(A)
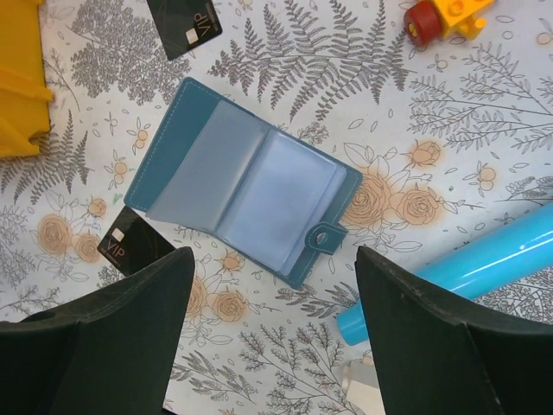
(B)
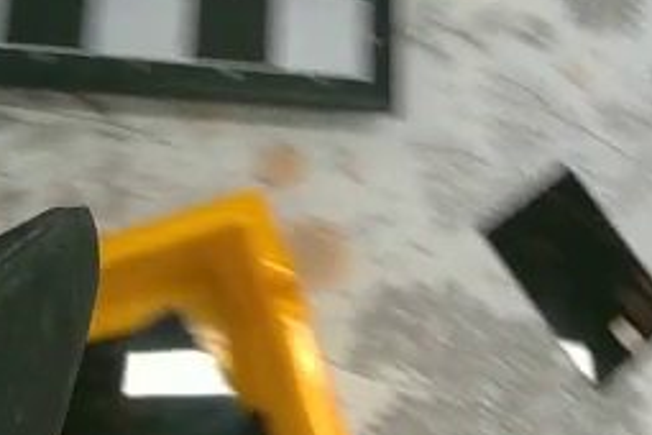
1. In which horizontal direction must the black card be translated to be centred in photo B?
Left.
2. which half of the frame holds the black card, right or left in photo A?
Left.
